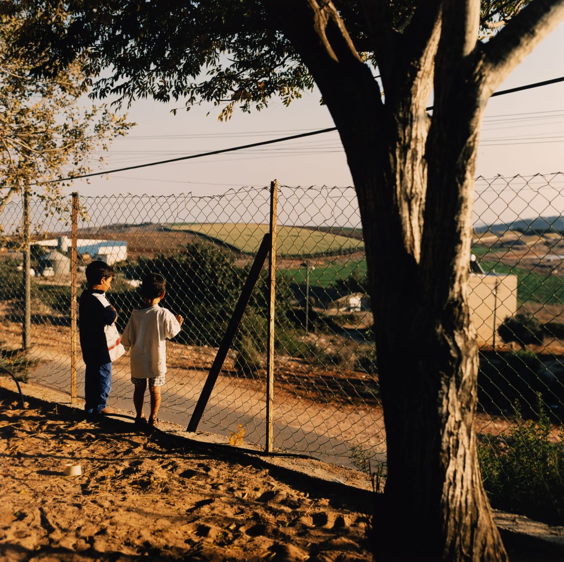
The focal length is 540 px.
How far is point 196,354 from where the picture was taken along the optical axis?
1145 cm

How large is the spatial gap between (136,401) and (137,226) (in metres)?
1.96

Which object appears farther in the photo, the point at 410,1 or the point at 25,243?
the point at 25,243

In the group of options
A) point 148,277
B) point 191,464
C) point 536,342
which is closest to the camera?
point 191,464

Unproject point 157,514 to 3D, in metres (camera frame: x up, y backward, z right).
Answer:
(-1.26, -2.91, -0.67)

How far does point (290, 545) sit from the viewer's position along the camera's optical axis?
2.56 meters

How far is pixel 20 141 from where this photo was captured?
26.8 feet

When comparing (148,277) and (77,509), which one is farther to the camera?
(148,277)

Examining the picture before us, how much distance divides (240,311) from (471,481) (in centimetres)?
206

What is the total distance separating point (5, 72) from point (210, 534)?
8276 mm

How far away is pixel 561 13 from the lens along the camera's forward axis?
2158mm

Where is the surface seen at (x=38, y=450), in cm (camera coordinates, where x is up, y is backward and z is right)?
(-124, -397, -178)

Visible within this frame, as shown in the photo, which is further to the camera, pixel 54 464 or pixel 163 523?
pixel 54 464

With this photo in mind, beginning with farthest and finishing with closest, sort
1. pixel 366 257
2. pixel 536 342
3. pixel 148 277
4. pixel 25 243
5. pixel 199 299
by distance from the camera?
pixel 536 342 > pixel 199 299 > pixel 25 243 > pixel 148 277 > pixel 366 257

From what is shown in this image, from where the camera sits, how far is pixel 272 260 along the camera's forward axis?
3.72 meters

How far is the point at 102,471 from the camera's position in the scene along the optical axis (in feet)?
11.6

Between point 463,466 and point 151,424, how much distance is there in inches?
109

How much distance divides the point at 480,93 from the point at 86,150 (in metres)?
7.93

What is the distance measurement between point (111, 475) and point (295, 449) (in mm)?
2022

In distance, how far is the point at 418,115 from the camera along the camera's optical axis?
2.28 m

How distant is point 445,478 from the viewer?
87.2 inches

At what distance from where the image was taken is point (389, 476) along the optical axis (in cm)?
235

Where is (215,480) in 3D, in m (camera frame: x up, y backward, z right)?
(-1.25, -3.41, -0.41)
